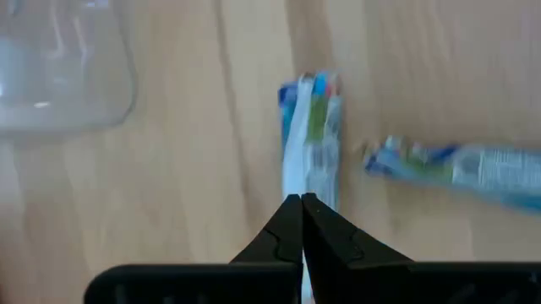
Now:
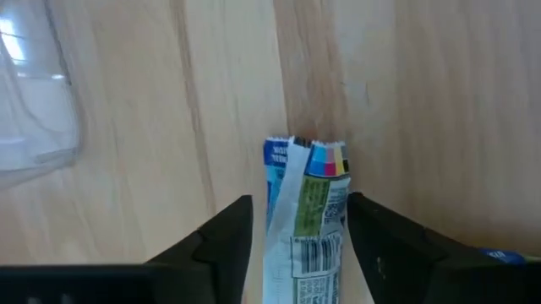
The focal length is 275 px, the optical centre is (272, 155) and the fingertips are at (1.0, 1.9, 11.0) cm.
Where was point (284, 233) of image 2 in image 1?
[298, 143]
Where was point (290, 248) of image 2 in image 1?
[303, 155]
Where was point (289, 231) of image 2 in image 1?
[302, 141]
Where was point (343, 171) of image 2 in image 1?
[336, 96]
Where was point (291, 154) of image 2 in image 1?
[300, 90]
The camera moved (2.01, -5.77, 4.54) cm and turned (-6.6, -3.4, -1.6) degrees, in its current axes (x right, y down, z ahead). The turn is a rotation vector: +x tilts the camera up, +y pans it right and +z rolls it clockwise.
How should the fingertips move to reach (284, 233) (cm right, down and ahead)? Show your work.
Same point in image 1: (298, 143)
Lens distortion: small
Corrected for the turn = (298, 143) rotated by (6.6, 3.4, 1.6) degrees = (316, 112)
Parallax in y = 112 - 233 = -121 px
Pixels from centre = 112 - 155 = -43 px
Depth = (focal length × move down - pixels from centre × move ahead) / parallax = (275 × (-5.77) - (-43) × 4.54) / (-121) = (-1586.75 - (-195.22)) / (-121) = -1391.53 / (-121) = 11.5 cm
Right of the camera = (x - centre x) × depth / focal length = (284 - 272) × 11.5 / 275 = 0.5 cm
Down from the camera = (y - centre y) × depth / focal length = (233 - 155) × 11.5 / 275 = 3.3 cm
Offset = (right, down, depth) - fingertips = (0.5, 3.3, 11.5) - (1.0, 1.9, 11.0) = (-0.5, 1.4, 0.5) cm
Between the fingers? maybe
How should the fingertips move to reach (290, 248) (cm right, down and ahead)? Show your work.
Same point in image 1: (303, 155)
Lens distortion: small
Corrected for the turn = (303, 155) rotated by (6.6, 3.4, 1.6) degrees = (320, 124)
Parallax in y = 124 - 248 = -124 px
Pixels from centre = 124 - 155 = -31 px
Depth = (focal length × move down - pixels from centre × move ahead) / parallax = (275 × (-5.77) - (-31) × 4.54) / (-124) = (-1586.75 - (-140.74)) / (-124) = -1446.01 / (-124) = 11.7 cm
Right of the camera = (x - centre x) × depth / focal length = (290 - 272) × 11.7 / 275 = 0.8 cm
Down from the camera = (y - centre y) × depth / focal length = (248 - 155) × 11.7 / 275 = 4.0 cm
Offset = (right, down, depth) - fingertips = (0.8, 4.0, 11.7) - (1.0, 1.9, 11.0) = (-0.2, 2.1, 0.7) cm
Between the fingers? no
